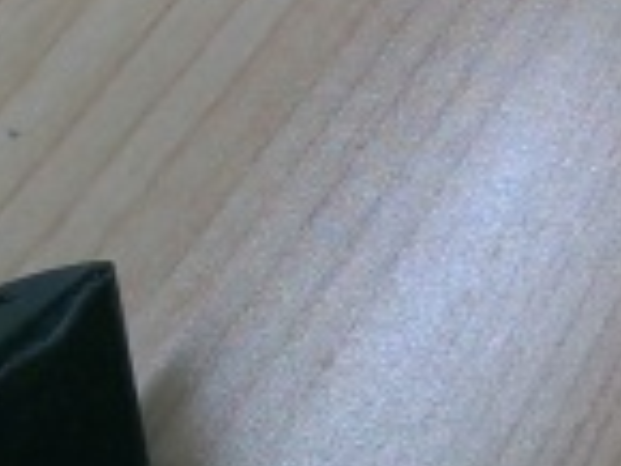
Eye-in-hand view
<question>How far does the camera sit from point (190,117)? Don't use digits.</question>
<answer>twelve centimetres</answer>
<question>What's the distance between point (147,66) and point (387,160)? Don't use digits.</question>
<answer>three centimetres</answer>
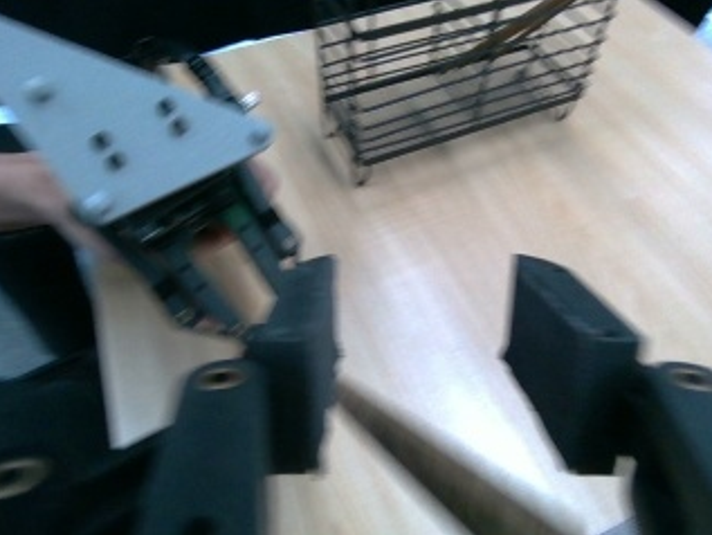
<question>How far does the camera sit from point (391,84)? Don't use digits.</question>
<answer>forty-two centimetres</answer>
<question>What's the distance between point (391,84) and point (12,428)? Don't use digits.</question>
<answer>thirty-seven centimetres</answer>
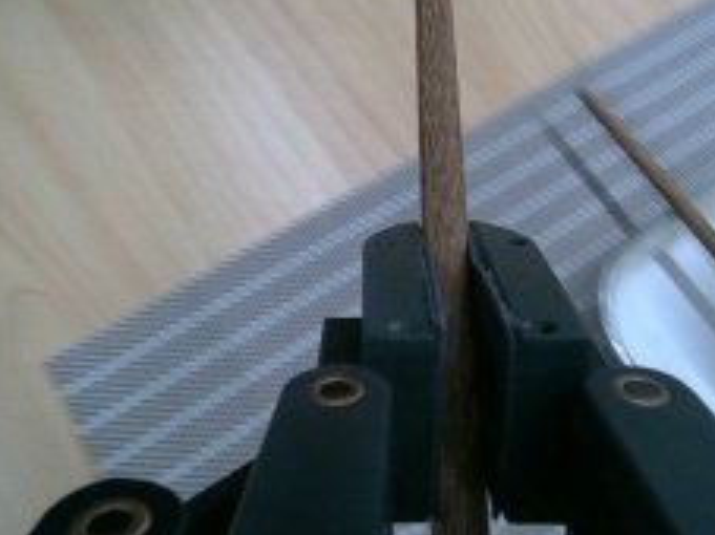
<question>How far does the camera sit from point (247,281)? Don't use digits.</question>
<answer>twenty-two centimetres</answer>
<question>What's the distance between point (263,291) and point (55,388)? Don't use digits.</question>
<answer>seven centimetres</answer>
